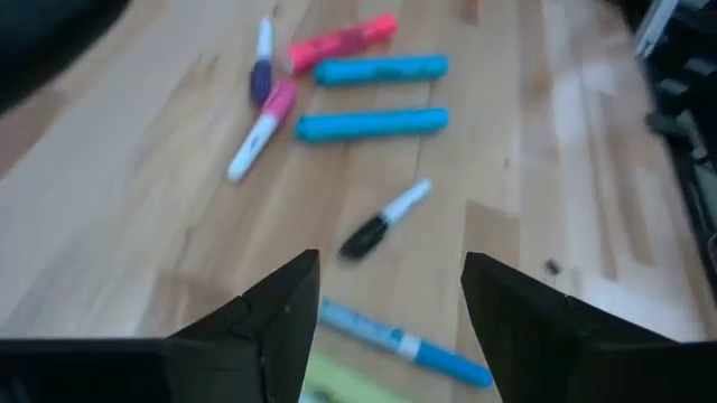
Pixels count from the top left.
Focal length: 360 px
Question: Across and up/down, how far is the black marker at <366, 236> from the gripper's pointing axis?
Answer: Left: 0.7 centimetres, then down: 3.8 centimetres.

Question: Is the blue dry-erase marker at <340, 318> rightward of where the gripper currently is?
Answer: No.

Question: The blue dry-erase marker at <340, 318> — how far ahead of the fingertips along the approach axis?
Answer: 6.6 centimetres.

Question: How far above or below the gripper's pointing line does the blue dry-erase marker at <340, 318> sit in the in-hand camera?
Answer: Down: 6.9 centimetres.

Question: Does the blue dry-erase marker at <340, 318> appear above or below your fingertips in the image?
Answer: Below.

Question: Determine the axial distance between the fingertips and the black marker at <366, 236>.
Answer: 10.5 centimetres.

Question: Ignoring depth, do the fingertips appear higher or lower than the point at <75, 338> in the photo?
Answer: Higher.

